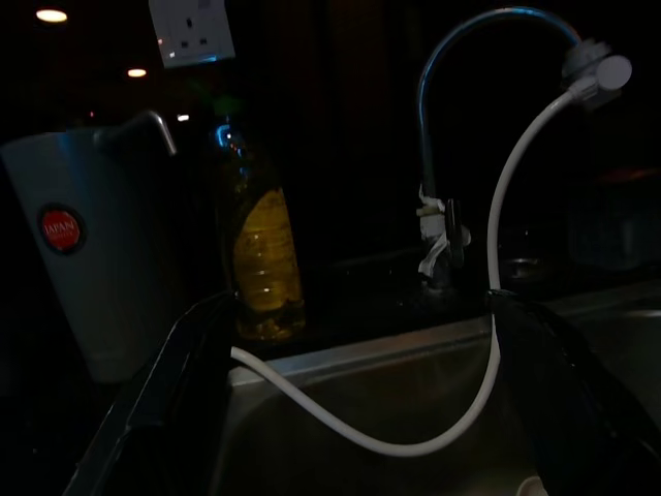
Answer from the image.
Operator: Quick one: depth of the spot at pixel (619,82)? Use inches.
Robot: ~13.8 in.
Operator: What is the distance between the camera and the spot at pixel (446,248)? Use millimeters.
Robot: ~432 mm.
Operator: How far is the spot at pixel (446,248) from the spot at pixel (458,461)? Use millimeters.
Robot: ~224 mm.
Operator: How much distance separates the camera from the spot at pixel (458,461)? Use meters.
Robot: ~0.437 m.
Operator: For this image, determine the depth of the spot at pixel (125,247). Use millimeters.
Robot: ~381 mm.
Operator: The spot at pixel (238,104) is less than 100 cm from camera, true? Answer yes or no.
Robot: Yes.
